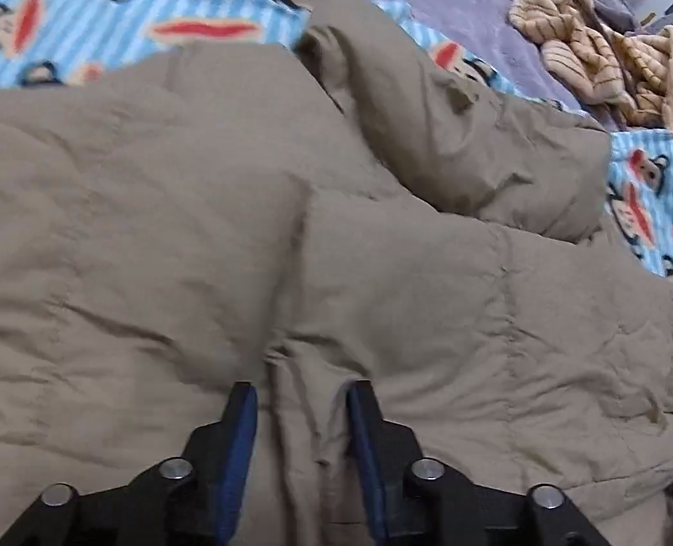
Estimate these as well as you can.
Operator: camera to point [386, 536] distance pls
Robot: Approximately 64mm
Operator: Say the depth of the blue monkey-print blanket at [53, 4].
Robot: Approximately 175mm
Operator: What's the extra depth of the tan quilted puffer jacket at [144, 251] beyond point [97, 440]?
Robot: Approximately 23mm
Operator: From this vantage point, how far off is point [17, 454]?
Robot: Approximately 74mm
